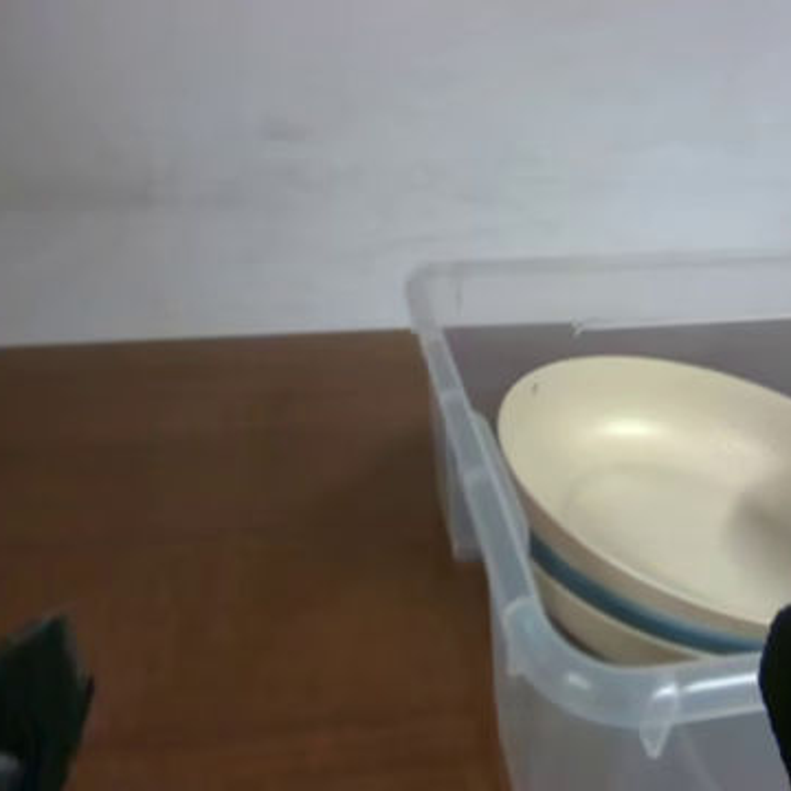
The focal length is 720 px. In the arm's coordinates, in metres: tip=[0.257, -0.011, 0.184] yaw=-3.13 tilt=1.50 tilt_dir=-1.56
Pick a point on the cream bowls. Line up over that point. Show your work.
Cream bowls: pixel (715, 517)
Where the gripper would land: below the image
Error right in the image ≈ 0.151 m
Error up in the image ≈ 0.229 m
Image right, in the arm's axes = (cos(yaw), sin(yaw)) = (cos(-3.13), sin(-3.13)) = (-1.000, -0.012)
Image up, in the arm's axes = (-sin(yaw), cos(yaw)) = (0.012, -1.000)
Move = error right × image right + error up × image up = 0.151 × (-1.000, -0.012) + 0.229 × (0.012, -1.000) = (-0.148, -0.231) m
Target = tip + move = (0.257, -0.011) + (-0.148, -0.231) = (0.109, -0.242) m
Distance to move = √((-0.148)² + (-0.231)²) = 0.274 m
Already lined up (within 0.02 m)? 0.274 ≥ 0.02, so no
